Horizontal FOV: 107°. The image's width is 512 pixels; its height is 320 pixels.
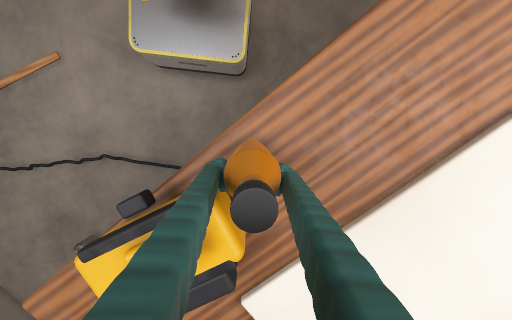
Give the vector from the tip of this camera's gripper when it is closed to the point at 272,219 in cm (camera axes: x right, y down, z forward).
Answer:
(1.9, 1.6, -16.9)

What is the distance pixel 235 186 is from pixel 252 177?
2.6 cm

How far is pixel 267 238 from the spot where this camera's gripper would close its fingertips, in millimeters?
210

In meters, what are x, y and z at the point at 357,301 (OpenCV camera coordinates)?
(0.035, 0.048, 0.065)

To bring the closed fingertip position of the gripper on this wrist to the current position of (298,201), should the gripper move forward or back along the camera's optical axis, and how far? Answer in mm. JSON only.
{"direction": "back", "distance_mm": 140}

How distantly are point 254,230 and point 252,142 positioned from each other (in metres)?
0.200

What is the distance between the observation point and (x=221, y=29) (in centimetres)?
84.1

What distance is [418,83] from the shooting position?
0.395 metres

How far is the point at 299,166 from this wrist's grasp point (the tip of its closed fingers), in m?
0.153

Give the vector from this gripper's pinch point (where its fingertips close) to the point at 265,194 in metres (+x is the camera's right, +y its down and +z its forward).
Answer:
(0.014, -0.002, -0.172)

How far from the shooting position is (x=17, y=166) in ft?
3.872

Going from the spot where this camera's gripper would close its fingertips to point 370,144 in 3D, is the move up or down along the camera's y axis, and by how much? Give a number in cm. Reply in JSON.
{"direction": "up", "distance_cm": 5.9}

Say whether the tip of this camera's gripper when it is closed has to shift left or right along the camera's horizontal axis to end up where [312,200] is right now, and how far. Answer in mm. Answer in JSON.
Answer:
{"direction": "right", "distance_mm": 56}

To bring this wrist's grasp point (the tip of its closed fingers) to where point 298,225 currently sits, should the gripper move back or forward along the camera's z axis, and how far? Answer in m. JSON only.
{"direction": "back", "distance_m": 0.158}

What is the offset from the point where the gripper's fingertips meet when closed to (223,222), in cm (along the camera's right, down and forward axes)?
(-4.6, 7.9, 1.6)

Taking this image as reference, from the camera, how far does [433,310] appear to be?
45.3 centimetres

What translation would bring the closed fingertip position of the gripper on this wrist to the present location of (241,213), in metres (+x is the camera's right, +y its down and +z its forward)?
(-0.002, 0.011, -0.170)

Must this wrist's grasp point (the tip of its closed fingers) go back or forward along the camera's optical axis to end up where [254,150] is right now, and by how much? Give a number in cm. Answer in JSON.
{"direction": "back", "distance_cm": 8.5}

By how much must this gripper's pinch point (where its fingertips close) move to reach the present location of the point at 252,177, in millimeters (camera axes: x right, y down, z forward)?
(5, -10, -134)
